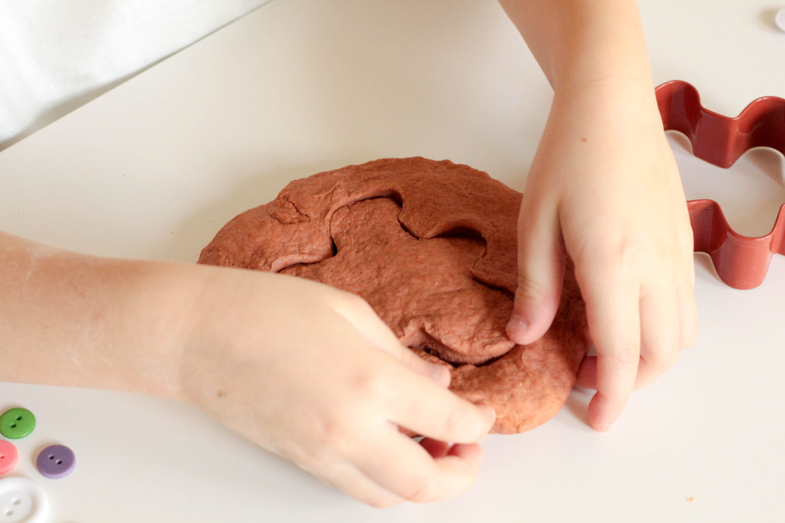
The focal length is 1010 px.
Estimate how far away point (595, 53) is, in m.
0.364
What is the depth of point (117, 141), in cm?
44.2
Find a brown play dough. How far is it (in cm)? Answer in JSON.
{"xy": [421, 273], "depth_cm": 35.8}
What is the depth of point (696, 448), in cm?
34.5
